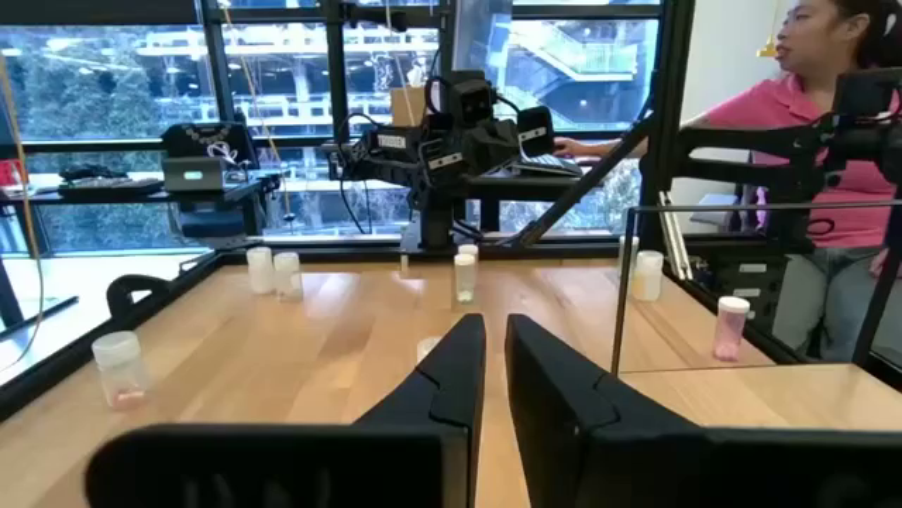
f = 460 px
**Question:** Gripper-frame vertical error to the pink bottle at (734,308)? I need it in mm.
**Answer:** Move 143 millimeters down.

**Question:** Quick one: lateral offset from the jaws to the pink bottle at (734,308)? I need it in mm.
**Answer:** Roughly 265 millimeters right.

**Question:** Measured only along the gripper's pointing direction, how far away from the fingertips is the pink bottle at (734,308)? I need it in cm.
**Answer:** Estimated 31 centimeters.

